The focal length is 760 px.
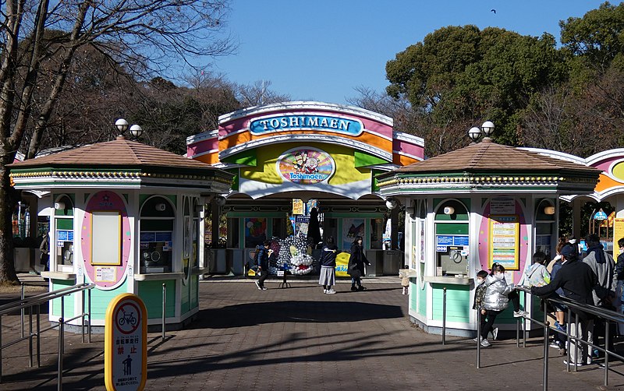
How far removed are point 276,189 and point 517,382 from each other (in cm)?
1548

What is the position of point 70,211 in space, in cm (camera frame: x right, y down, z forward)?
(-442, 29, 1400)

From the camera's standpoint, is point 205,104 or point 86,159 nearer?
point 86,159

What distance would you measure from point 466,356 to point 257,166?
13.9 metres

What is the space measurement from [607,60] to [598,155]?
25537 millimetres

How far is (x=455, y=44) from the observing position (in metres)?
51.4

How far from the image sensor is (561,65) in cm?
4538

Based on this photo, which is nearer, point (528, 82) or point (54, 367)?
point (54, 367)

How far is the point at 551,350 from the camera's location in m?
12.7

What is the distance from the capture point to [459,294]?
13711mm

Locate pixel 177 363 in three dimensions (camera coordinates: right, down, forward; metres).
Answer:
(-1.94, 2.43, 11.03)

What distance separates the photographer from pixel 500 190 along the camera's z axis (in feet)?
42.9

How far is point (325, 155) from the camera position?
81.0 ft

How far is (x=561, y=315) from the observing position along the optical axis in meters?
12.1

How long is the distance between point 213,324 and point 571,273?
714 centimetres

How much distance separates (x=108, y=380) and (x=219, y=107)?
1636 inches

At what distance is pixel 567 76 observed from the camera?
45.5 metres

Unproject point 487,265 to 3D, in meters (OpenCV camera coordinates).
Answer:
(3.14, 1.24, 13.62)

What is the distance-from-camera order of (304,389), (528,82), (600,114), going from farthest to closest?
(528,82)
(600,114)
(304,389)

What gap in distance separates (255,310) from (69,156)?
590cm

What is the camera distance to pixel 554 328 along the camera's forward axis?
10258 millimetres

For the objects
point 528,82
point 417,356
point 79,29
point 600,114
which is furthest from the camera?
point 528,82

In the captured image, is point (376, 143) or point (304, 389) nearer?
point (304, 389)
